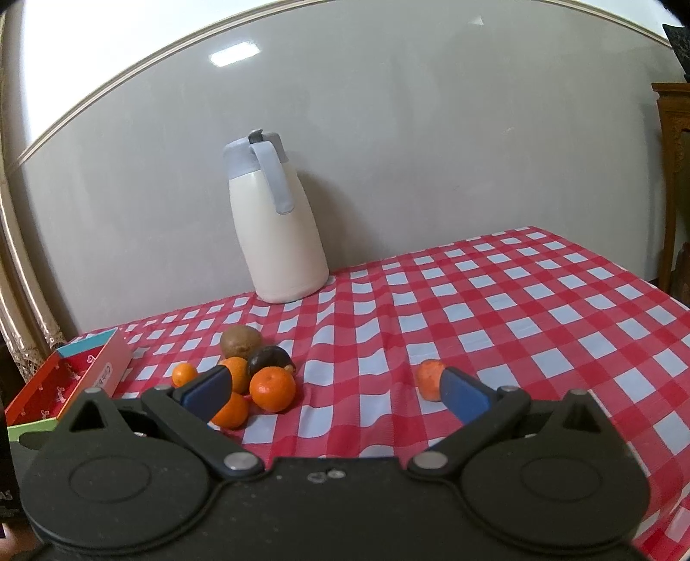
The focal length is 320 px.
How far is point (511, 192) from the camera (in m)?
0.55
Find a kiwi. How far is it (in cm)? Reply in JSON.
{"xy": [238, 339], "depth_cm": 34.1}
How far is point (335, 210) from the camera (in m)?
0.57
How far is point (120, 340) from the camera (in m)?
0.42
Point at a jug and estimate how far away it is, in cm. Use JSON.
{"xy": [276, 230], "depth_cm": 45.0}
